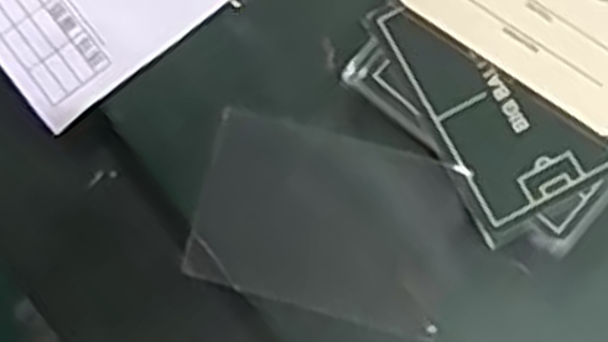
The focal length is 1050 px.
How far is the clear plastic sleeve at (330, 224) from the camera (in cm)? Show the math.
Edges: (203, 178), (475, 254)
True size ≈ 9.3 cm
Size in pixels = √((475 − 203)² + (254 − 178)²) = 282 px
Depth = focal length × true size / size in pixels = 1050 × 9.3 / 282 = 34.6 cm
